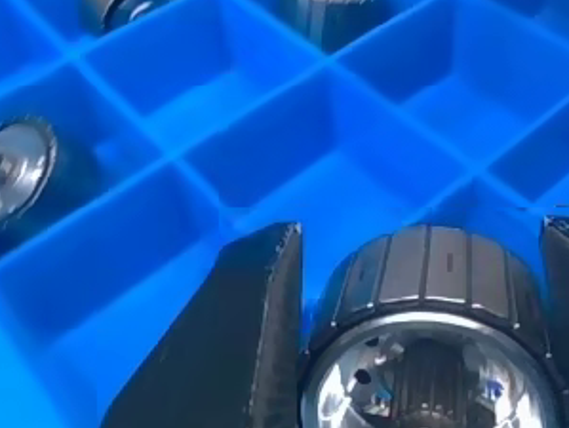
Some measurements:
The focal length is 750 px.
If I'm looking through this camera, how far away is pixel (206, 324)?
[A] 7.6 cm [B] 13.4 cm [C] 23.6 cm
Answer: [A] 7.6 cm
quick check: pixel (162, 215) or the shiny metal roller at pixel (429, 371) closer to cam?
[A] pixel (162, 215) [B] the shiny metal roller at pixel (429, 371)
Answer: [B] the shiny metal roller at pixel (429, 371)
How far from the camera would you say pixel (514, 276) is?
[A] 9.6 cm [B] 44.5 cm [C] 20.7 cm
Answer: [A] 9.6 cm
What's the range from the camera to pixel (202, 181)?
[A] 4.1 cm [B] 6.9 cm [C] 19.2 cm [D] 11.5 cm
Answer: [C] 19.2 cm
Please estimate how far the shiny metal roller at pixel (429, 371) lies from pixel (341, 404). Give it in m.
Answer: 0.013 m
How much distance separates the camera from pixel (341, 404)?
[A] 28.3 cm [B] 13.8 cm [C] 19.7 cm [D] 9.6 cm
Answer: [D] 9.6 cm
